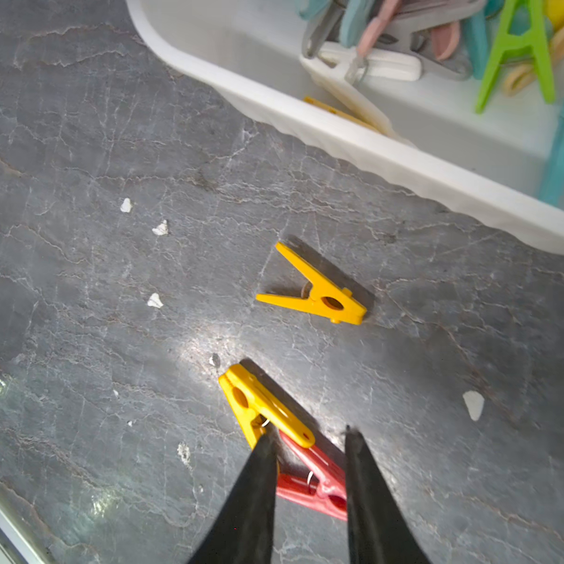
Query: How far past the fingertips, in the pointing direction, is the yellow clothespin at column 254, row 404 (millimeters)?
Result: 53 millimeters
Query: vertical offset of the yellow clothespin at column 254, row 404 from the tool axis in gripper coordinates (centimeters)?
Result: 3.9 centimeters down
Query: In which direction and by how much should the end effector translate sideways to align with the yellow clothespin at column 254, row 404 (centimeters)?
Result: 2.5 centimeters left
